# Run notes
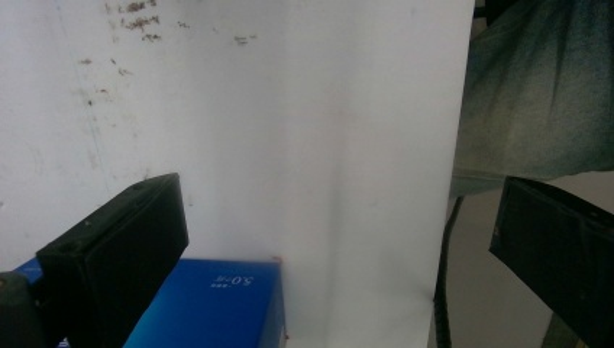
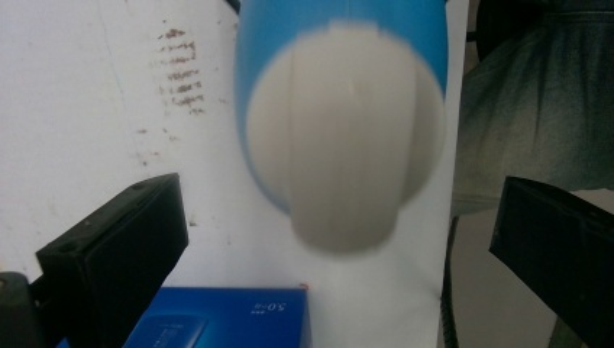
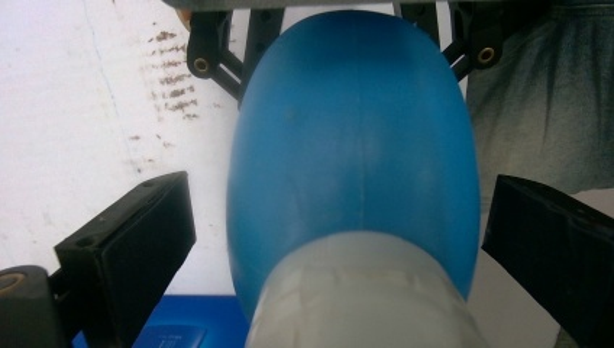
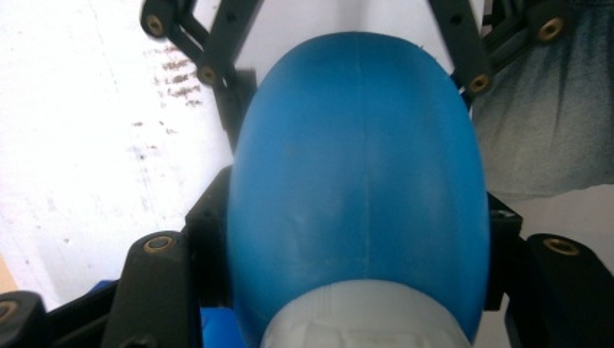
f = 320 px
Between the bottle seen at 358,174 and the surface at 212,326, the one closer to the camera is the bottle seen at 358,174.
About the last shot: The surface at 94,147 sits 0.300 m from the camera.
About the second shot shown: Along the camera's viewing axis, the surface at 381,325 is 0.353 m out.
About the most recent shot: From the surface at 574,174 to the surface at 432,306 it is 0.429 m.
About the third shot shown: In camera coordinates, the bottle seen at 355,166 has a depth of 0.068 m.
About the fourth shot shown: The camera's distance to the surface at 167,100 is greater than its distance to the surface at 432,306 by 0.216 m.
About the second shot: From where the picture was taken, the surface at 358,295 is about 0.341 m away.
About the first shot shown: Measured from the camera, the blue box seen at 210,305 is 0.241 m away.
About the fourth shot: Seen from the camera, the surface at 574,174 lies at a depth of 0.371 m.
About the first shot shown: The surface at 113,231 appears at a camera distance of 0.061 m.
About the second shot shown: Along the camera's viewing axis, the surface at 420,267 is 0.323 m out.
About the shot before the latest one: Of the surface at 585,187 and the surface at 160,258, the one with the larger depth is the surface at 585,187.
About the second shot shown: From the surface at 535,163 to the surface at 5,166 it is 0.599 m.
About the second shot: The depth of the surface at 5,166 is 0.322 m.
